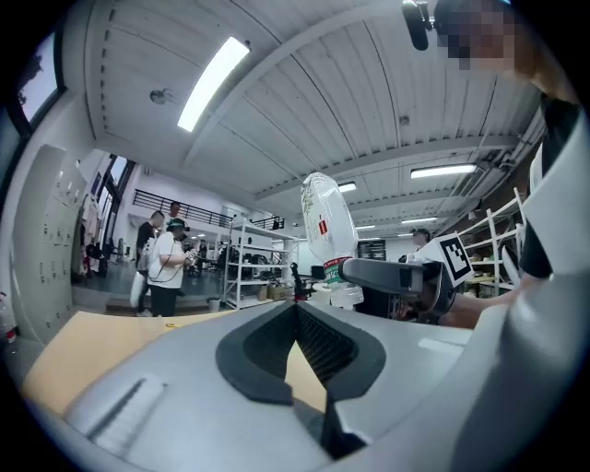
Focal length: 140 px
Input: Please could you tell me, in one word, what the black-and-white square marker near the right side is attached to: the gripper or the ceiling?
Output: Gripper
Input: Please tell me the depth of the point near x=329, y=221 as seen from the camera.
Output: 17 cm
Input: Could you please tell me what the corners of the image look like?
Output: Dark, with rounded vignetting
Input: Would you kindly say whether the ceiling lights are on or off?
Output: They are on
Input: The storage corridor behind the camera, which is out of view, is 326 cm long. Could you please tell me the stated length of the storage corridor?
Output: 326 cm
Input: what is distance of the surface at x=297, y=194 to the camera
Output: 367 cm
